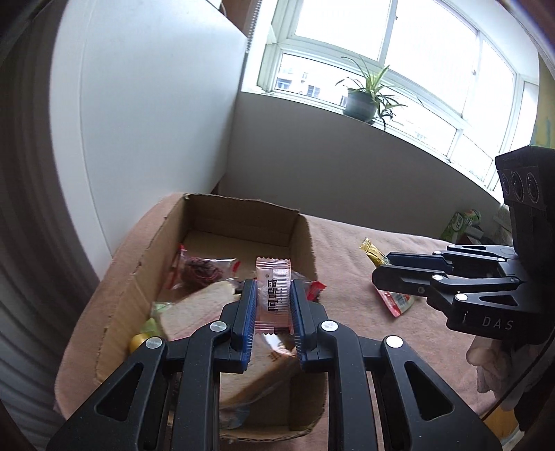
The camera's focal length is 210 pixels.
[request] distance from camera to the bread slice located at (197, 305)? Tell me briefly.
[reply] I'd estimate 16.9 cm.
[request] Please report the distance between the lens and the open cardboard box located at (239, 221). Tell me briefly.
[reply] Around 29.1 cm.
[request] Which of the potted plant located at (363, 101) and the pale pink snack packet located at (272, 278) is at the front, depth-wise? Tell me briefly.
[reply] The pale pink snack packet is nearer the lens.
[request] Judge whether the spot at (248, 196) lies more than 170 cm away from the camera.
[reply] Nope.
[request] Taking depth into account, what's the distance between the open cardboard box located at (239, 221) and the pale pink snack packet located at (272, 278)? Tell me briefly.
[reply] I'd say 17.7 cm.
